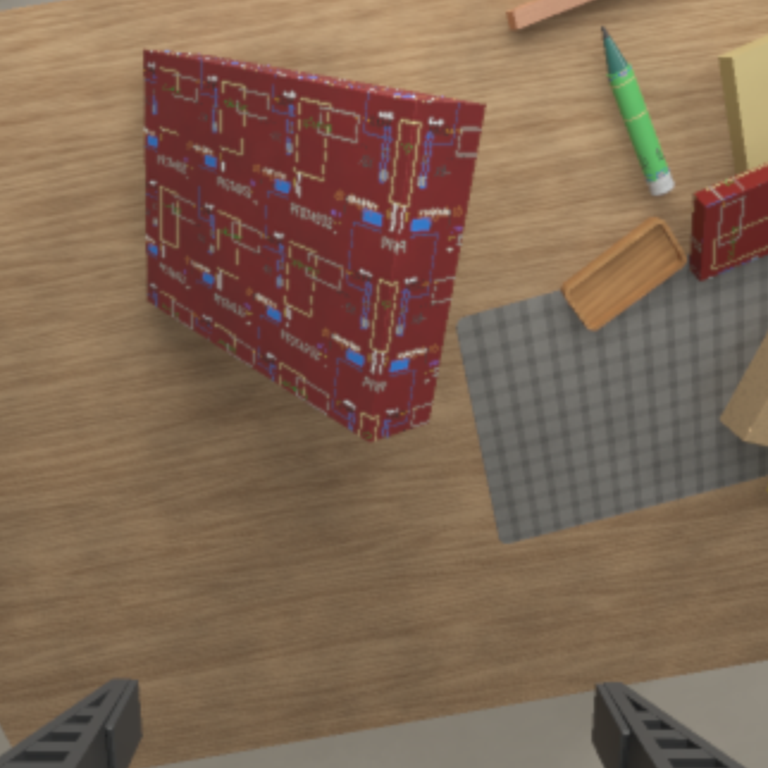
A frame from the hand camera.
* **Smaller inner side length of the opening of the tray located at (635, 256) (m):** 0.04
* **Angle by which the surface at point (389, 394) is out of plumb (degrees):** 54
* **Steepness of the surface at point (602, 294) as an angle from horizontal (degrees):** 1
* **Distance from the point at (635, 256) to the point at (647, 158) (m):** 0.07
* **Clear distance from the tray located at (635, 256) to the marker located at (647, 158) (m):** 0.02
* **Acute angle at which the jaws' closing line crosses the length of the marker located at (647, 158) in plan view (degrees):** 60
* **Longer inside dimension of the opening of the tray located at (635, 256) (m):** 0.08
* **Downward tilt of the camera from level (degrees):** 64
